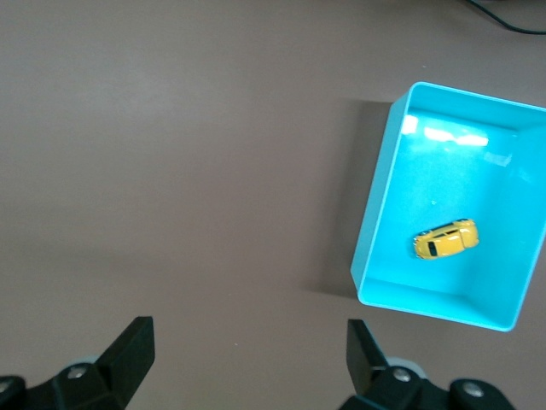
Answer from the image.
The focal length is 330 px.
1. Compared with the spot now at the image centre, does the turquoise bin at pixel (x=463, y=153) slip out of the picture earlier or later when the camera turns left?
Earlier.
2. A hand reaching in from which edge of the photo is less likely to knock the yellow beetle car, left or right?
Left.
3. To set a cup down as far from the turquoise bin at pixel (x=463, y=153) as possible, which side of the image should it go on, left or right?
Left.
